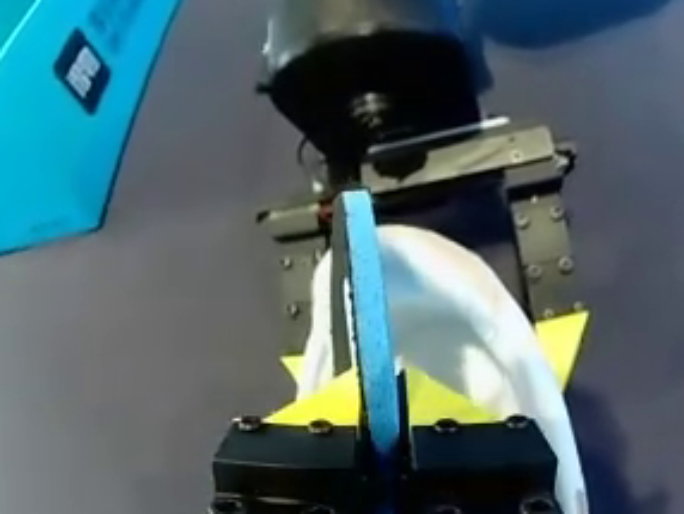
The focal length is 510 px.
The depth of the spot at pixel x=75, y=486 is 261 millimeters.
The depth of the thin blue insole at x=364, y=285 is 109 millimeters.
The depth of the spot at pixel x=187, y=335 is 286 millimeters.
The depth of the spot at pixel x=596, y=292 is 217 millimeters.
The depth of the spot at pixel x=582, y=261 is 226 millimeters.
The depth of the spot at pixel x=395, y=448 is 101 millimeters.
